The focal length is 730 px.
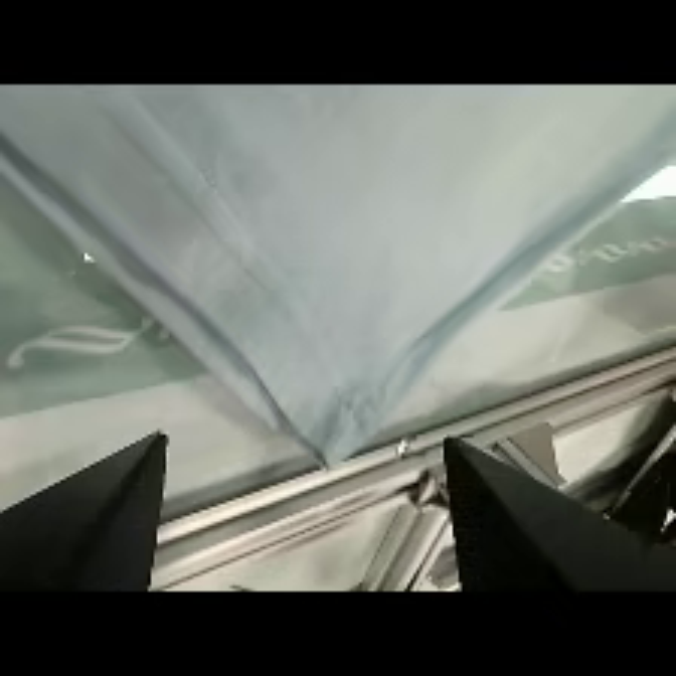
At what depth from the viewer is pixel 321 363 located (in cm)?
23.9

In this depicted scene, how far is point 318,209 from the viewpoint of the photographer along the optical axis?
194mm

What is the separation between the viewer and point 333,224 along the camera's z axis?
0.660 feet

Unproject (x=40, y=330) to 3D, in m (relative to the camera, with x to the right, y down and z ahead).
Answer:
(-0.065, -0.005, 0.171)

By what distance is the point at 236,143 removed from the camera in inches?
6.54

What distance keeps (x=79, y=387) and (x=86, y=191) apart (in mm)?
58

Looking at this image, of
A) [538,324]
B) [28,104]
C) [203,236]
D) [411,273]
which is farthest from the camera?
[538,324]

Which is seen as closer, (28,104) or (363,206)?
(28,104)

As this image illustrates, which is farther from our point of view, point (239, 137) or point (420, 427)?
point (420, 427)

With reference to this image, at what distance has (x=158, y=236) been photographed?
0.562ft

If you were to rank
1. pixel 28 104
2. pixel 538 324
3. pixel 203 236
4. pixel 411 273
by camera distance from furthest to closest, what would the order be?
pixel 538 324 → pixel 411 273 → pixel 203 236 → pixel 28 104

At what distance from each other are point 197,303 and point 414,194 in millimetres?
72

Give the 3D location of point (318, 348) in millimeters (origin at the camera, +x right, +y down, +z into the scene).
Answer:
(1, 0, 233)

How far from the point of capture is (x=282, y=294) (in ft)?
0.68

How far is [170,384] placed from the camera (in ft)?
0.68

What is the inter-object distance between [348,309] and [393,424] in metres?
0.08

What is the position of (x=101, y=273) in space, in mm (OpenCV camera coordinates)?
(-50, -18, 170)

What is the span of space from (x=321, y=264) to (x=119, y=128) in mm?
76

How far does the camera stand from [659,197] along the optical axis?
303mm

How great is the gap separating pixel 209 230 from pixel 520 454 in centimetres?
26.3

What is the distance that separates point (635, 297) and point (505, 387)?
8.3 centimetres

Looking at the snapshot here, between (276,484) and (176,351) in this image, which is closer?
(176,351)

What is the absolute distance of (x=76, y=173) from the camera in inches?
5.88
